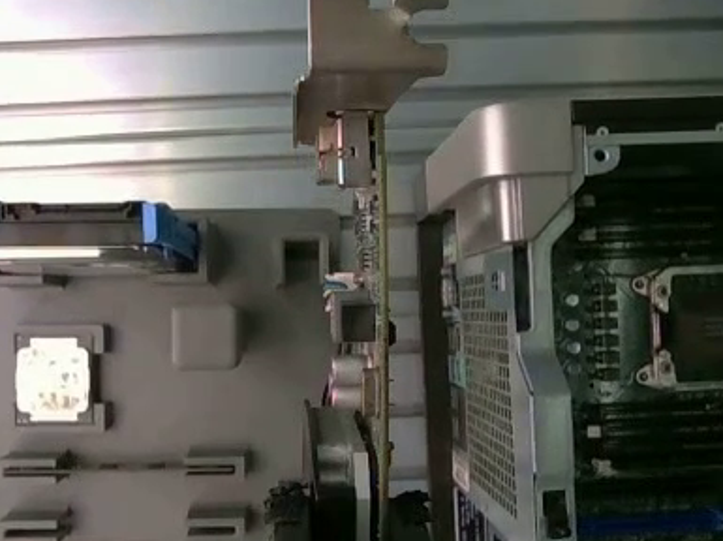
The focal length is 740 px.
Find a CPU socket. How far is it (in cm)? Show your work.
Pixel: (714, 314)
Edge pixels: (708, 265), (713, 389)
Span in the image = sqrt((713 - 708)^2 + (389 - 265)^2) = 124 px
Real span: about 7.5 cm
Depth = focal length * real span / span in the image = 740 * 7.5 / 124 = 44.8 cm
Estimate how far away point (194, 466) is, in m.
0.432
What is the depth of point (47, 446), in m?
0.452
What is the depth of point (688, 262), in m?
0.447
